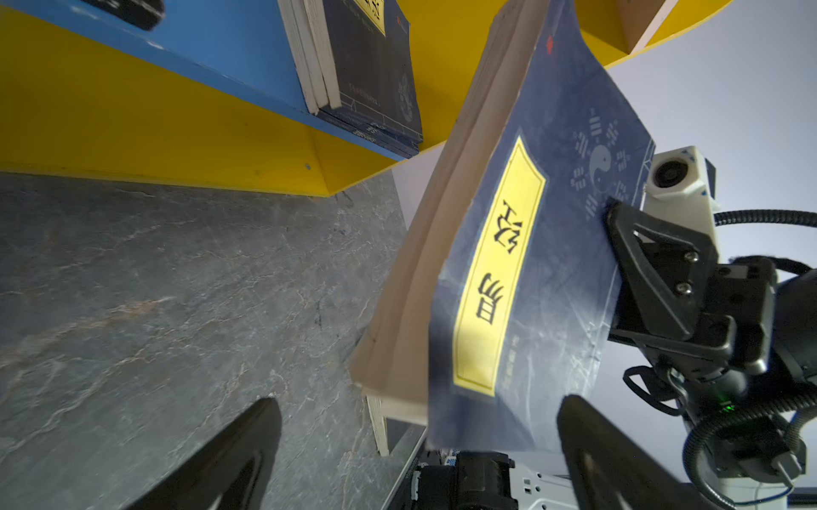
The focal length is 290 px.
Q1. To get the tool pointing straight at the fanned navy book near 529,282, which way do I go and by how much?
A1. Shift 50 mm to the right and 22 mm up.

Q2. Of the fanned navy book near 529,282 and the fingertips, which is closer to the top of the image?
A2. The fanned navy book near 529,282 is closer to the top edge than the fingertips.

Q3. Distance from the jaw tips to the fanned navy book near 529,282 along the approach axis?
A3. About 42 mm along the axis.

